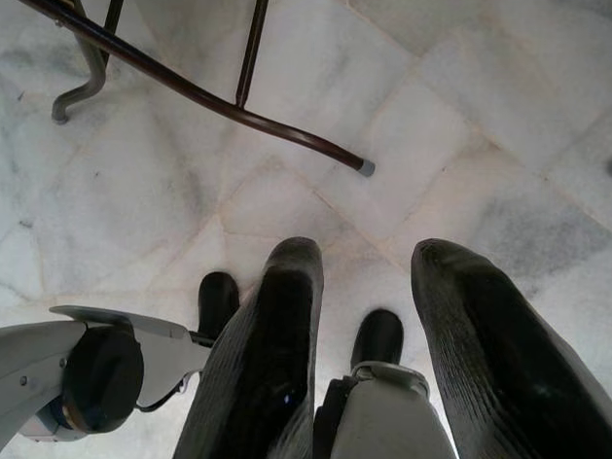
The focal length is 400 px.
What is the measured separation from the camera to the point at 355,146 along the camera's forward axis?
2.211ft

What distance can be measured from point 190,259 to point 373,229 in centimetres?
32.7

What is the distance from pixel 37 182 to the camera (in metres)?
0.787

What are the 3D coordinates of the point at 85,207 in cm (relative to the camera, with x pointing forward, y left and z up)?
(75.8, 42.9, 4.2)

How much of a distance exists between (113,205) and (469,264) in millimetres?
782

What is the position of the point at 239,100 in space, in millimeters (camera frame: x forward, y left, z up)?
(576, 98, 190)

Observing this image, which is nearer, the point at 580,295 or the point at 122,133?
the point at 580,295

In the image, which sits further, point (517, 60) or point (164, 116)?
point (164, 116)

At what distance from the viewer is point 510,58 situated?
25.80 inches

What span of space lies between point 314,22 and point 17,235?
2.347 feet

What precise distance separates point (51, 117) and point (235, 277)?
0.527 meters

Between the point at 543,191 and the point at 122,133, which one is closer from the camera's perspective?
the point at 543,191

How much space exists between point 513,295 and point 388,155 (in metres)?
0.622

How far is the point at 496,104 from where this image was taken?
64.9 cm

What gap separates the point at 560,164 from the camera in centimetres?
62.1

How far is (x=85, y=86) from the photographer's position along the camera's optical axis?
638 millimetres

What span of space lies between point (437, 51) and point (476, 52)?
0.065m

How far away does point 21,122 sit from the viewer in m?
0.813

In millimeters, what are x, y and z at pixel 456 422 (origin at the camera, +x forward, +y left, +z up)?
(74, -28, -36)

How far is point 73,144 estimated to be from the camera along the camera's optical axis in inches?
30.81

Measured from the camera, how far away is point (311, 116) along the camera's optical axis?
692 millimetres
